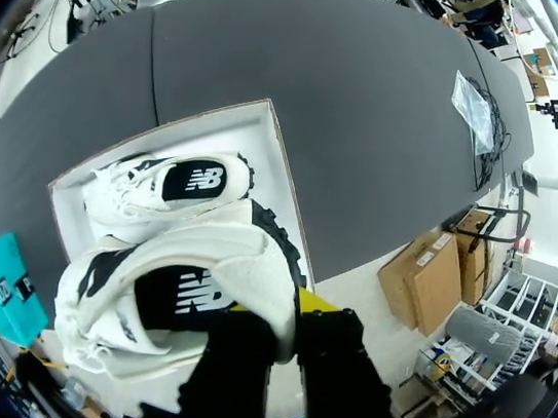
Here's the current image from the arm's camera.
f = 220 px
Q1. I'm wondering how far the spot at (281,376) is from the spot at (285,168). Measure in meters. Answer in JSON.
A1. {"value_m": 1.773}

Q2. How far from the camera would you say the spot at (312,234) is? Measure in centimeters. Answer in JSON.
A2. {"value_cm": 39.7}

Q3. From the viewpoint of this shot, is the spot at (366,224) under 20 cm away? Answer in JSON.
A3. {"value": false}

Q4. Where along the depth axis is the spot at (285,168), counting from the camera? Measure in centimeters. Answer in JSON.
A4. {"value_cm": 26.3}

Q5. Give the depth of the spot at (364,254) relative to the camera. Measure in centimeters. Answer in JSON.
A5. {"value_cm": 42.8}

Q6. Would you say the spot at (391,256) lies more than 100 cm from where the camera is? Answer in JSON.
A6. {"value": true}

